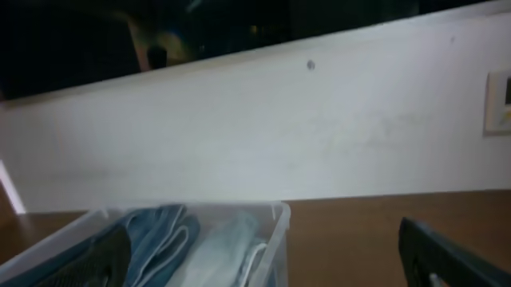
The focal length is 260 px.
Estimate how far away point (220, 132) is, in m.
0.682
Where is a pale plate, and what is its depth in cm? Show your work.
Pixel: (498, 101)
Edge pixels: (497, 72), (497, 134)
Size in pixels = 134 − 72 = 62 px
Real size ≈ 12.9 cm
Distance from the camera = focal length × real size ÷ size in pixels = 260 × 12.9 ÷ 62 = 54.1 cm
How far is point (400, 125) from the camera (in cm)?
57.8
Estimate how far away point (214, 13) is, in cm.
62.1
